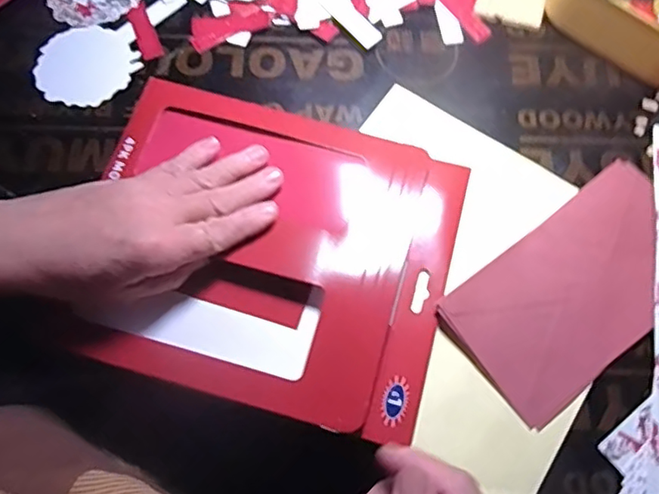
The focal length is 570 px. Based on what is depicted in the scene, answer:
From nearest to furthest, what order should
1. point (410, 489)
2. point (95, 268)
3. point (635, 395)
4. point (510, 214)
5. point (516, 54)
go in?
point (410, 489) → point (95, 268) → point (635, 395) → point (510, 214) → point (516, 54)

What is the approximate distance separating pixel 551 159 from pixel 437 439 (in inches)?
8.21

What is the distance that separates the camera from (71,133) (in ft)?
1.31

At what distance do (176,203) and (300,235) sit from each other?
79 millimetres

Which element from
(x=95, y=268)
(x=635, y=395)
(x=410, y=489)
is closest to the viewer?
(x=410, y=489)

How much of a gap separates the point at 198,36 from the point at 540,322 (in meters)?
0.32

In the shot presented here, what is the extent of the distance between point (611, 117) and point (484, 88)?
0.09 meters

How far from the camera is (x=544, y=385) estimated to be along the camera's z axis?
0.34 m

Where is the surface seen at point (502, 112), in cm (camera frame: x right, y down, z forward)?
(12.5, -9.7, 41.5)

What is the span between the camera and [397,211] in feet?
1.24

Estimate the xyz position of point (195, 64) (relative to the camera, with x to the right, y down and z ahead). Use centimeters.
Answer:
(-10.0, -13.6, 42.6)

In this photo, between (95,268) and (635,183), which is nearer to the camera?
(95,268)

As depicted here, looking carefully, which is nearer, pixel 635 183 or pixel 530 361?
pixel 530 361

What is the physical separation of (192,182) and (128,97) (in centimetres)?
10.5

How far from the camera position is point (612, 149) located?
404mm

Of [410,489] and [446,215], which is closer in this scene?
[410,489]

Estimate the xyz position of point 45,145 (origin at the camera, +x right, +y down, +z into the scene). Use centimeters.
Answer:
(-19.5, -7.0, 39.2)

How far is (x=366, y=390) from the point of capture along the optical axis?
0.33m

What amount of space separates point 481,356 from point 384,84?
0.21 metres

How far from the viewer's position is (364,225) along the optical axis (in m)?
0.37

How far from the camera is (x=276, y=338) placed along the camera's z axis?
1.138 ft

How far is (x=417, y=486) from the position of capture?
0.25m

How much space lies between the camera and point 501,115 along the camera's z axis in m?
0.41
